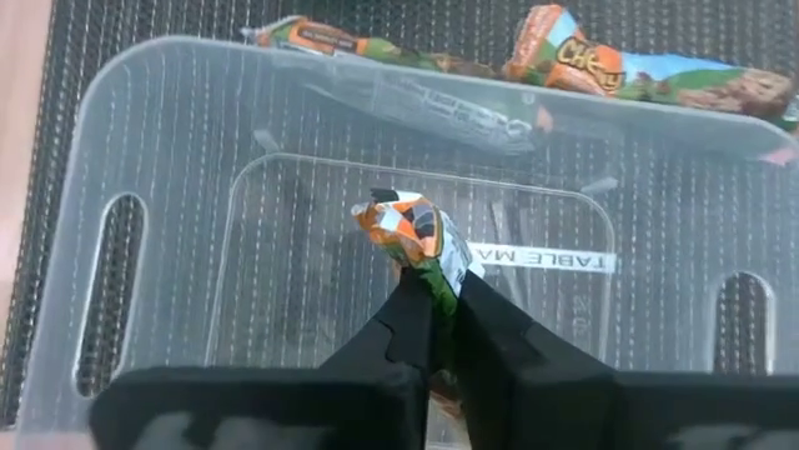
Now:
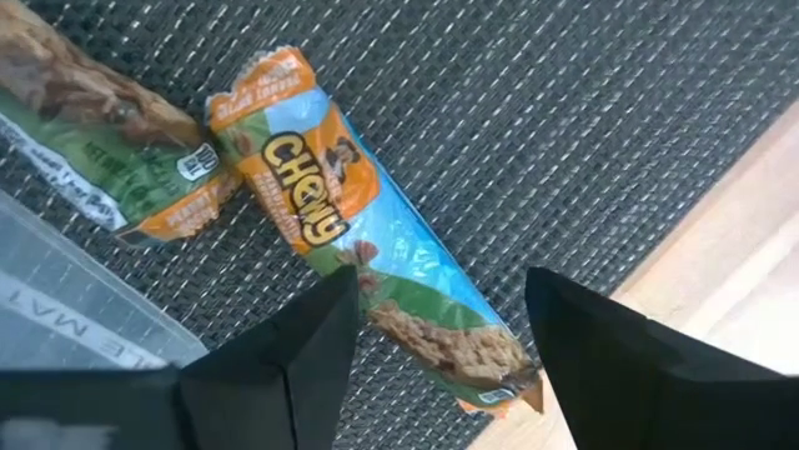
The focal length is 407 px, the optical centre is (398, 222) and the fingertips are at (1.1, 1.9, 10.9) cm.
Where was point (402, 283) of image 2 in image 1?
[681, 77]
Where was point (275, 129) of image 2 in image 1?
[557, 43]
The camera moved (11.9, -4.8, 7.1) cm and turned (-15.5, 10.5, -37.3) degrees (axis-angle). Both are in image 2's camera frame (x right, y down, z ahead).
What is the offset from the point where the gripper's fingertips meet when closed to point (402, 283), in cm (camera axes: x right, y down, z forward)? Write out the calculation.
Same point in image 1: (681, 77)
Lens distortion: small
With the camera's turn undone = (681, 77) rotated by (15.5, -10.5, 37.3) degrees = (660, 153)
Disparity in x = 660 − 402 = 258 px
Pixels from centre = 660 − 398 = 262 px
Depth = (focal length × move right − pixels from centre × move ahead) / disparity = (407 × 11.9 − 262 × 7.1) / 258 = (4843.3 − 1860.2) / 258 = 2983.1 / 258 = 11.6 cm
Right of the camera = (x − centre x) × depth / focal length = (402 − 398) × 11.6 / 407 = 0.1 cm
Down from the camera = (y − centre y) × depth / focal length = (283 − 222) × 11.6 / 407 = 1.7 cm
Offset = (right, down, depth) − fingertips = (0.1, 1.7, 11.6) − (1.1, 1.9, 10.9) = (-1.0, -0.2, 0.7) cm
Between the fingers? maybe
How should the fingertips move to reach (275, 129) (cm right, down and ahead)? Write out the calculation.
Same point in image 1: (557, 43)
Lens distortion: small
With the camera's turn undone = (557, 43) rotated by (15.5, -10.5, 37.3) degrees = (607, 46)
Disparity in x = 607 − 275 = 332 px
Pixels from centre = 607 − 398 = 209 px
Depth = (focal length × move right − pixels from centre × move ahead) / disparity = (407 × 11.9 − 209 × 7.1) / 332 = (4843.3 − 1483.9) / 332 = 3359.4 / 332 = 10.1 cm
Right of the camera = (x − centre x) × depth / focal length = (275 − 398) × 10.1 / 407 = -3.1 cm
Down from the camera = (y − centre y) × depth / focal length = (129 − 222) × 10.1 / 407 = -2.3 cm
Offset = (right, down, depth) − fingertips = (-3.1, -2.3, 10.1) − (1.1, 1.9, 10.9) = (-4.2, -4.2, -0.8) cm
Between the fingers? no
